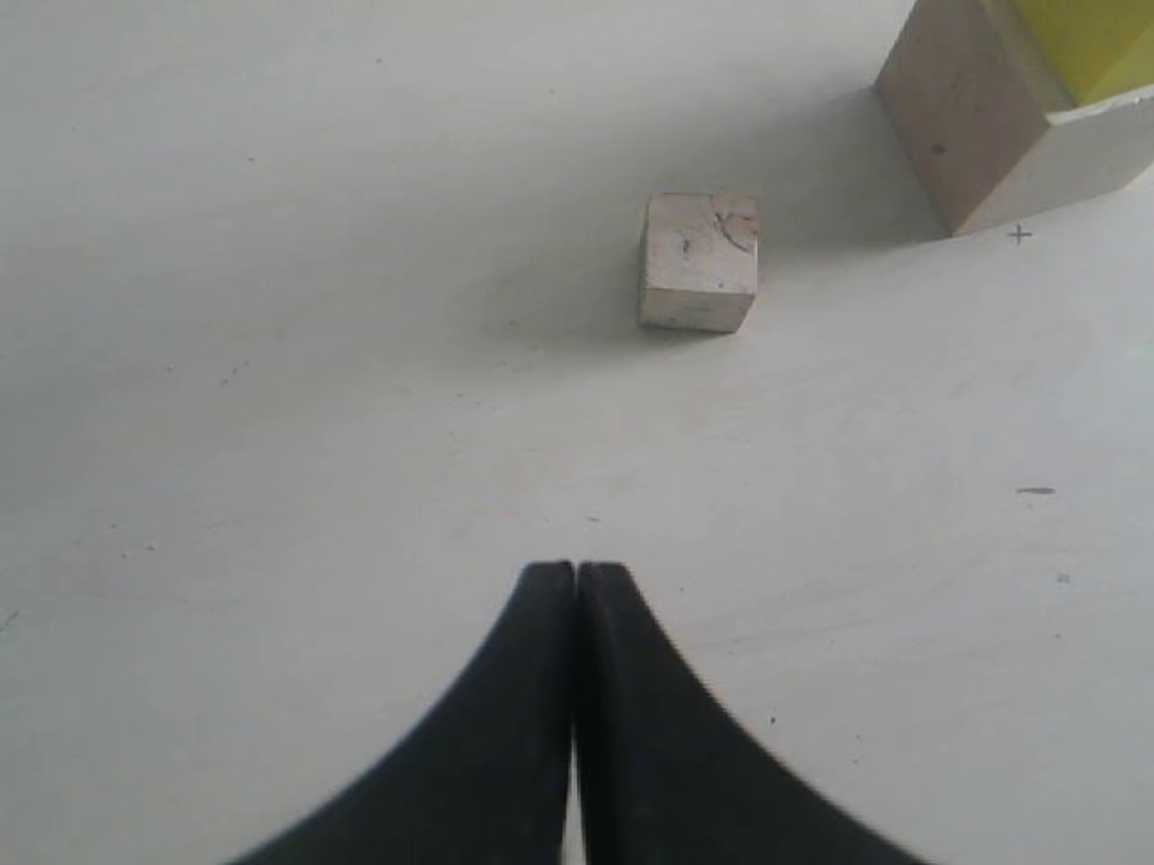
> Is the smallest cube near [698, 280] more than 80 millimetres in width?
no
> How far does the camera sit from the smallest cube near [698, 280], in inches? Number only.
12.4
